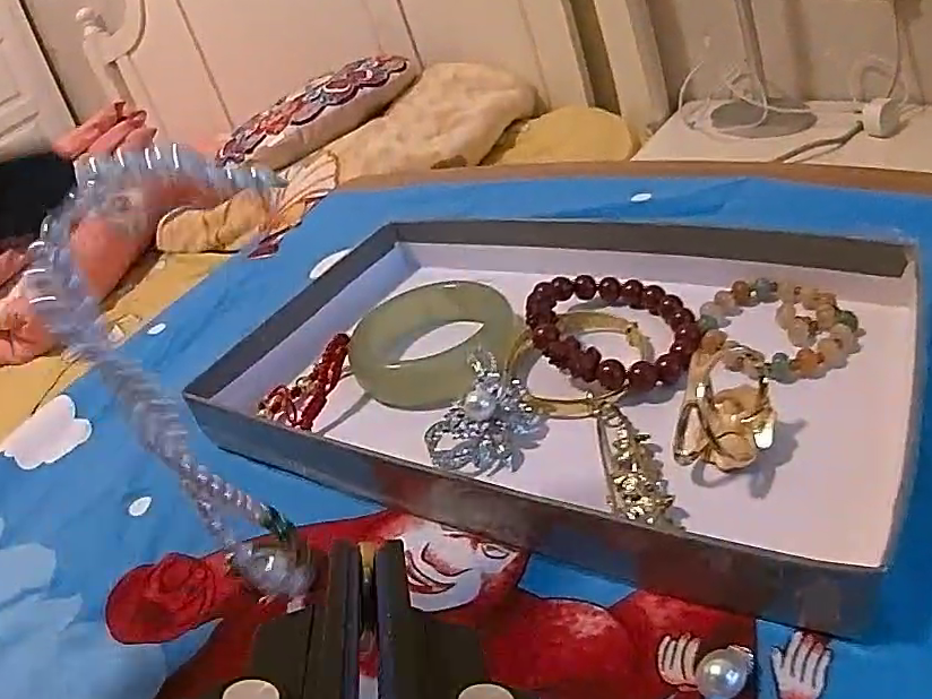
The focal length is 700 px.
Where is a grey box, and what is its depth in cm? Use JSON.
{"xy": [827, 596], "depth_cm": 14.3}
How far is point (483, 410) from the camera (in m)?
0.254
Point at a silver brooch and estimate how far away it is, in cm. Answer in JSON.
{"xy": [488, 428], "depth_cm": 25.6}
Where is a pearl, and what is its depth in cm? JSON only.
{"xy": [727, 669], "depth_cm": 15.0}
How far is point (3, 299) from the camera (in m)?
1.041
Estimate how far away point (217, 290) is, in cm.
48.4
